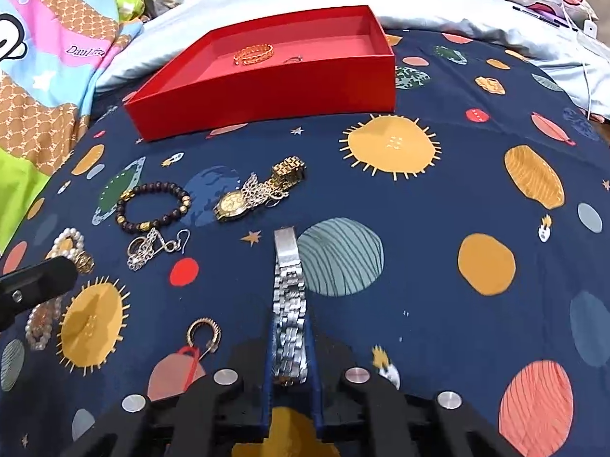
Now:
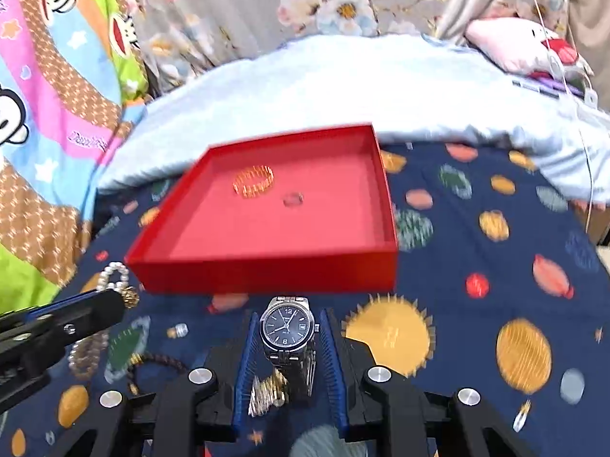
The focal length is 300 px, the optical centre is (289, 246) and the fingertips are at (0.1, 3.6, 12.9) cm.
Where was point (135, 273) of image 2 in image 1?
[133, 120]
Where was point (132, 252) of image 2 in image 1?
[129, 100]
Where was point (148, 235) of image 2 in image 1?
[145, 89]
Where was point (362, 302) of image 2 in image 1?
[363, 120]
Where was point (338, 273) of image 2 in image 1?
[337, 89]
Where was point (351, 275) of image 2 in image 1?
[351, 91]
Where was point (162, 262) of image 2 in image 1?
[160, 94]
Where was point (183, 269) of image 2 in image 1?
[182, 101]
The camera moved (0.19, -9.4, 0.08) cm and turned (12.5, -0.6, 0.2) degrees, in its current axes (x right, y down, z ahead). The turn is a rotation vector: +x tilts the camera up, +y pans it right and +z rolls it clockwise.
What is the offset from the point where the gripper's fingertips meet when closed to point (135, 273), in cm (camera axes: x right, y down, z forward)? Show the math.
In image 1: (133, 120)
Lens distortion: too large to triangulate
Estimated depth ≈ 25.9 cm
Right of the camera ≈ -14.8 cm
Down from the camera ≈ 2.6 cm
From the fingertips = (right, down, depth) - fingertips = (-14.8, 2.6, 25.9) - (0.1, 3.6, 12.9) = (-14.9, -1.0, 13.0) cm
Between the fingers? no
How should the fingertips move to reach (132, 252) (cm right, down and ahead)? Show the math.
In image 1: (129, 100)
Lens distortion: too large to triangulate
Estimated depth ≈ 26.0 cm
Right of the camera ≈ -15.1 cm
Down from the camera ≈ 0.6 cm
From the fingertips = (right, down, depth) - fingertips = (-15.1, 0.6, 26.0) - (0.1, 3.6, 12.9) = (-15.2, -3.0, 13.1) cm
Between the fingers? no
